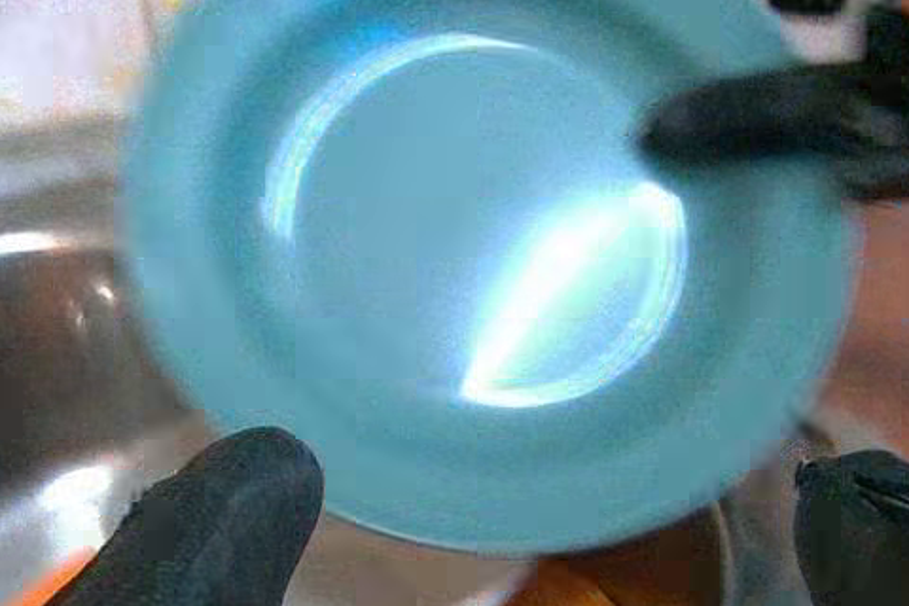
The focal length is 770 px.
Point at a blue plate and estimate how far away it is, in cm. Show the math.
Pixel: (480, 239)
Endpoints: (125, 254), (847, 254)
Size in pixels = 847 − 125 = 722 px
Actual size ≈ 21.2 cm
Depth = focal length × actual size ÷ size in pixels = 770 × 21.2 ÷ 722 = 22.6 cm
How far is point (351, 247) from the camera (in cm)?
24.8
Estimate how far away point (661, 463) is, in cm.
22.2
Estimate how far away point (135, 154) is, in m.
0.23
